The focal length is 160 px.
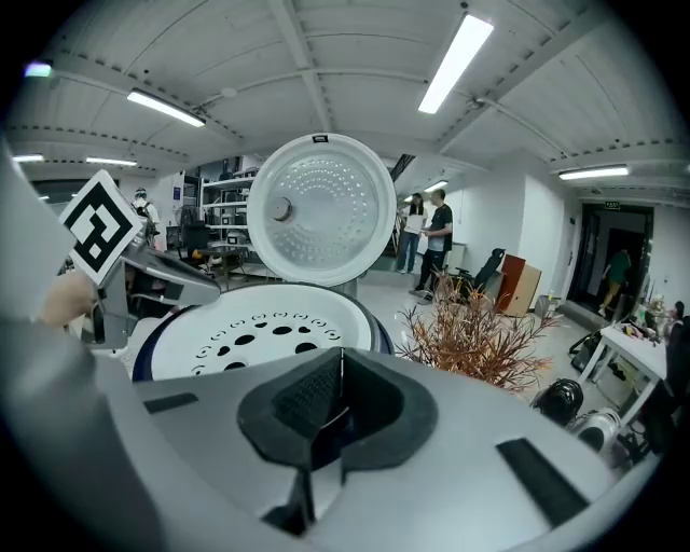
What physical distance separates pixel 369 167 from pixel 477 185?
4.157m

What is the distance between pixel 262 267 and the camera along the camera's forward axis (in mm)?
3038

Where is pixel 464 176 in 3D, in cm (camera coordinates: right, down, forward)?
(292.7, -228.4, 310.1)

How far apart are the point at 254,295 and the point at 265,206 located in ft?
0.610

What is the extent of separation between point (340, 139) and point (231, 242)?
11.113ft

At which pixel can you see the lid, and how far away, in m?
[318,209], 0.270 m

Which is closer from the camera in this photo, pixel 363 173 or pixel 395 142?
pixel 363 173

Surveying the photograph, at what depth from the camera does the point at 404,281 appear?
312.6 cm

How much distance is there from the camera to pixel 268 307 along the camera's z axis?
0.181 m

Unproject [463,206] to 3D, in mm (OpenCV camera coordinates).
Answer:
(2872, -1533, 3264)

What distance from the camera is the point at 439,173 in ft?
11.503

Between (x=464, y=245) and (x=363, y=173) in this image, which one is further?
(x=464, y=245)

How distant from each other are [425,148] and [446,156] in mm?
451

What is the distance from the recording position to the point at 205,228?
247.8cm

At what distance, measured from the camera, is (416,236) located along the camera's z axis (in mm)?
2973

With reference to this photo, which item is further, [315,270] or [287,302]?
[315,270]

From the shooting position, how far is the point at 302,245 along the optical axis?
0.935 feet

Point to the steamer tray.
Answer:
(258, 330)

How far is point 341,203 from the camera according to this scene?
0.860 ft

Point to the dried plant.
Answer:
(475, 334)
